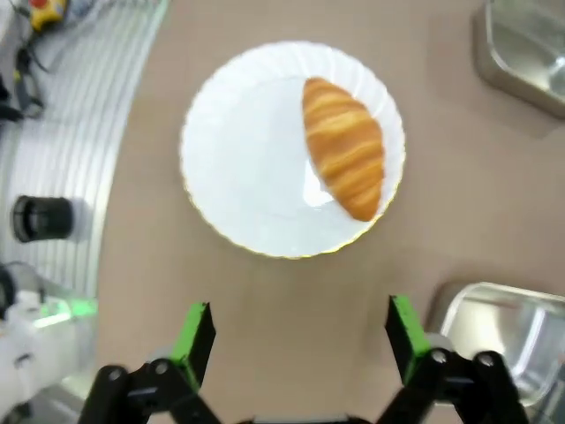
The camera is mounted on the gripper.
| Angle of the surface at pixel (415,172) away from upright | 90 deg |
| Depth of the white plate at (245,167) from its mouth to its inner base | 1.2 cm |
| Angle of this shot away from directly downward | 6 deg |
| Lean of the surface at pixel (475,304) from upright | 88 deg |
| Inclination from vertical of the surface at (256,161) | 88 deg |
